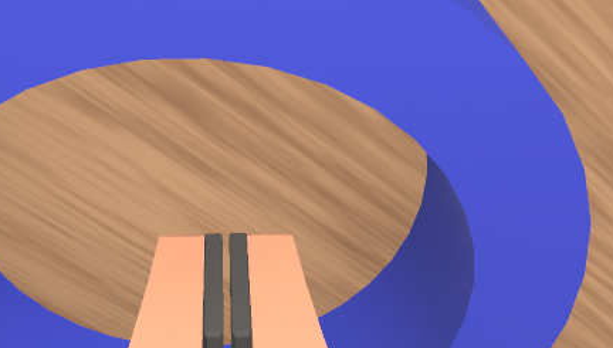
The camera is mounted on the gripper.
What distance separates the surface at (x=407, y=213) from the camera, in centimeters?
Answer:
12.4 cm.
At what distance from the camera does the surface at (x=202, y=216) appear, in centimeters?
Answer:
11.9 cm.
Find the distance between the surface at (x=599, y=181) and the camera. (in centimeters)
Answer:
12.4 cm.
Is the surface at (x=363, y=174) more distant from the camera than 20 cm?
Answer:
No.
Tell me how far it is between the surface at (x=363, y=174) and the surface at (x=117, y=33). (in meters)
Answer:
0.056 m.
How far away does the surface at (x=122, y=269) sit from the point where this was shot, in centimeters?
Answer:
12.5 cm.
